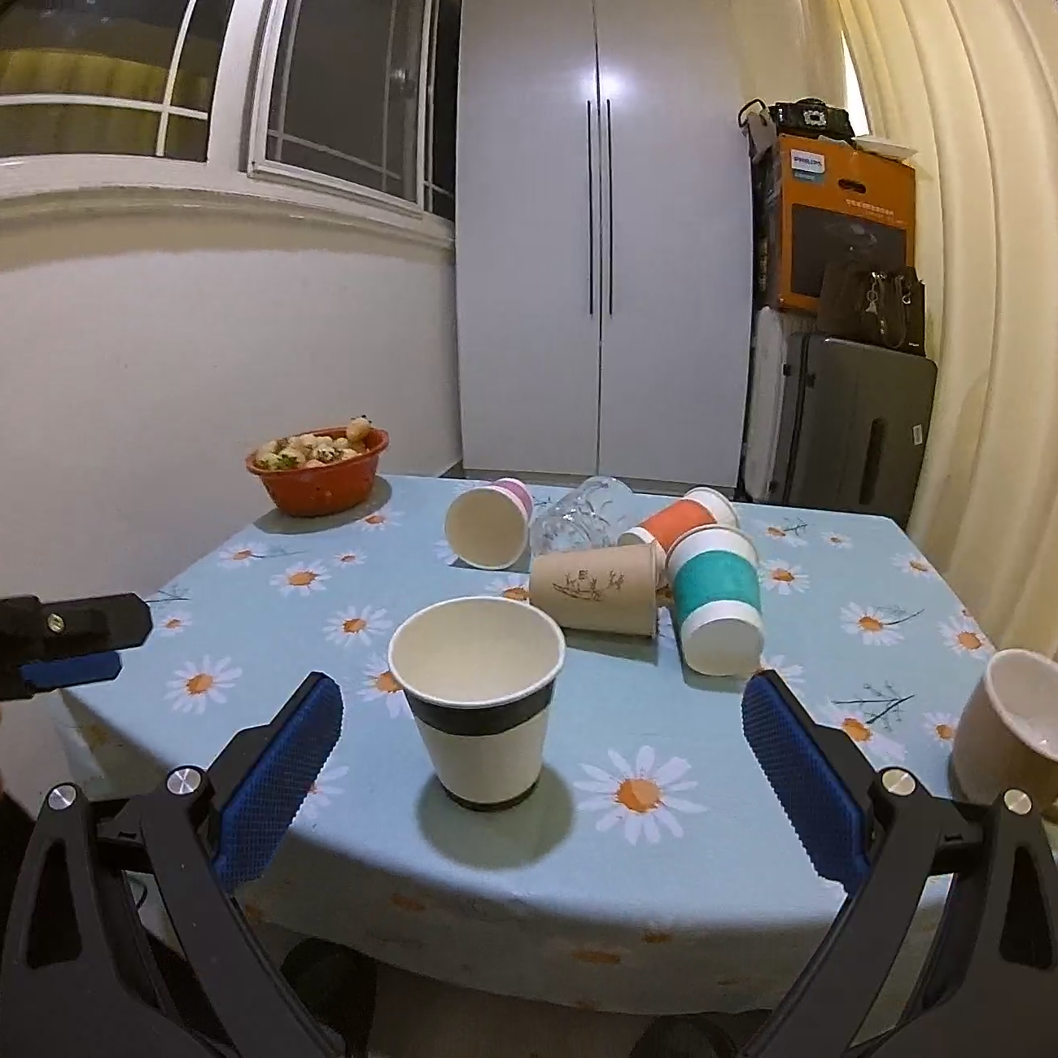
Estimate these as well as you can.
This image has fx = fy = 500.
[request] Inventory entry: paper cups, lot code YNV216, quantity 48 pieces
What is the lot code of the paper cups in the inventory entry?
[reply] YNV216
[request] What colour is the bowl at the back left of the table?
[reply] The bowl is orange-red.
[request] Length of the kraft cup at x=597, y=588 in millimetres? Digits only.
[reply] 89
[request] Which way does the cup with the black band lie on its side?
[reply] The cup with the black band isn't on its side; it is standing upright.
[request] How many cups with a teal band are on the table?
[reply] There is one cup with a teal band.
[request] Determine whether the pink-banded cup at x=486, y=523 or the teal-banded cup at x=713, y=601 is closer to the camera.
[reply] teal-banded cup
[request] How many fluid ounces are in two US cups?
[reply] 16 US fluid ounces
